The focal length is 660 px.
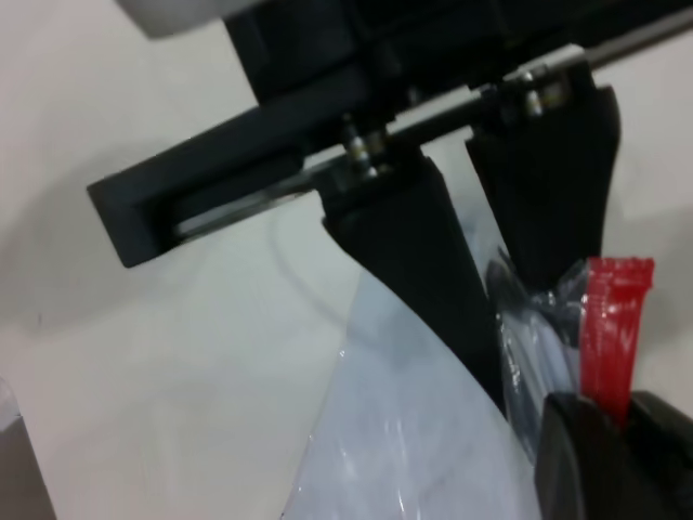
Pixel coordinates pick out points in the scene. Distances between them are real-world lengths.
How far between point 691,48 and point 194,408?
30.3 cm

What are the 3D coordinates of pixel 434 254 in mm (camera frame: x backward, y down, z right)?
(-145, -3, 21)

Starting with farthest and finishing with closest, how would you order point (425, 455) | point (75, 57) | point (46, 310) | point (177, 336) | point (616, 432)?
point (75, 57), point (46, 310), point (177, 336), point (425, 455), point (616, 432)

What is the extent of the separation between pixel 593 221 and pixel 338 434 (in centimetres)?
19.7

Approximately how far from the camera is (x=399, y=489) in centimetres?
29.6

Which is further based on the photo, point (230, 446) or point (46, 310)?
point (46, 310)

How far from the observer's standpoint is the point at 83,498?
0.363 metres

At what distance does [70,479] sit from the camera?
37.0cm

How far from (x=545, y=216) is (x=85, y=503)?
314 mm

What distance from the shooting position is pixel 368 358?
0.321 m

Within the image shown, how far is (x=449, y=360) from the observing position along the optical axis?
30.4 centimetres

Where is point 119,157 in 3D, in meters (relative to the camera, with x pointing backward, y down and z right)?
(-0.434, -0.071, -0.145)

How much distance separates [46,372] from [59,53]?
0.242m

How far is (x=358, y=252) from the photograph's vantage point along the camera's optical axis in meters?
0.144

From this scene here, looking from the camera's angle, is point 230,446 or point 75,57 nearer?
point 230,446

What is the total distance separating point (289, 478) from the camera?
319 mm

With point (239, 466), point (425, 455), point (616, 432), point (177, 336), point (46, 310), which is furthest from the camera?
point (46, 310)

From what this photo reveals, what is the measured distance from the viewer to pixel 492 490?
0.281 m

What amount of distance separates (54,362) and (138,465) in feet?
0.303

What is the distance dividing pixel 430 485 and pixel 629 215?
14.9 centimetres

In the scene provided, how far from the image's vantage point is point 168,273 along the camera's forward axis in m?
0.388

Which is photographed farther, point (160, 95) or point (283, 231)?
point (160, 95)

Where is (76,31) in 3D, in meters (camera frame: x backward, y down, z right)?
(-0.494, -0.174, -0.196)
